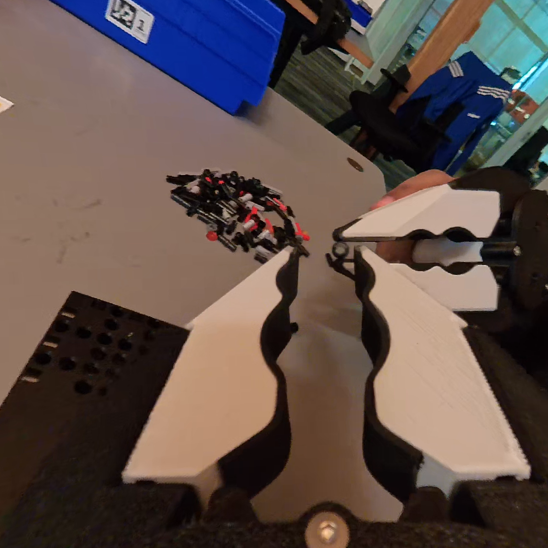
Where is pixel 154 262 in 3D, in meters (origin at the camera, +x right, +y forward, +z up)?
(-0.071, 0.254, 0.007)

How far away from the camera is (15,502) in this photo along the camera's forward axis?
12.4 centimetres

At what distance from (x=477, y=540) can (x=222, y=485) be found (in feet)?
0.130

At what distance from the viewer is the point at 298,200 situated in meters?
0.424

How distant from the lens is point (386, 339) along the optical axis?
89mm

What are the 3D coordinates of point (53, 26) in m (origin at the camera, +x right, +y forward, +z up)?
(-0.198, 0.403, 0.230)

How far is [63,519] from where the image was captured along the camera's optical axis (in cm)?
6.1

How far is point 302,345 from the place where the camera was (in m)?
0.267

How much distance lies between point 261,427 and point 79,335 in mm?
128

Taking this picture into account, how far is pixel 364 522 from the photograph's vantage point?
51mm

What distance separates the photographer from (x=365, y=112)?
2.177m

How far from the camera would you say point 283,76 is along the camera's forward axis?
3.617 m

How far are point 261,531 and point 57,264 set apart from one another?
0.203 meters

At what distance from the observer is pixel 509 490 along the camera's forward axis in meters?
0.055

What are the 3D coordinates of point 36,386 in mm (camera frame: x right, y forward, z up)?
(-82, 149, -40)
